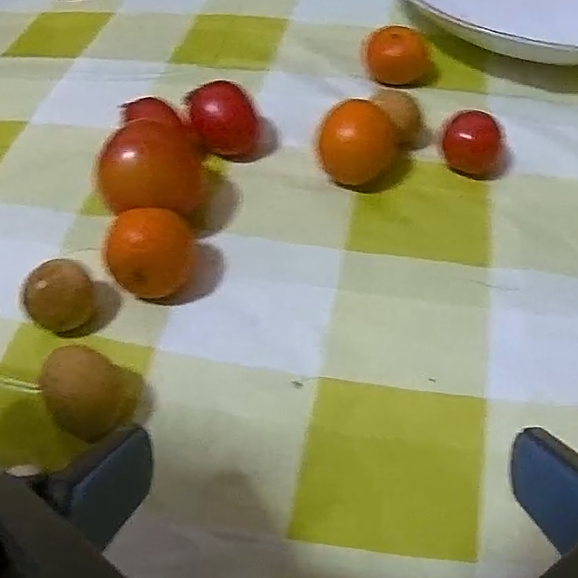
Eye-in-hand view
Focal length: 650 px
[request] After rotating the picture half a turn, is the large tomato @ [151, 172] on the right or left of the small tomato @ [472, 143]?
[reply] right
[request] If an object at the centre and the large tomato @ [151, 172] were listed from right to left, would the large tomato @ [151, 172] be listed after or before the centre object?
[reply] after
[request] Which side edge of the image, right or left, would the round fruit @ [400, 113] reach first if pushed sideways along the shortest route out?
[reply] right
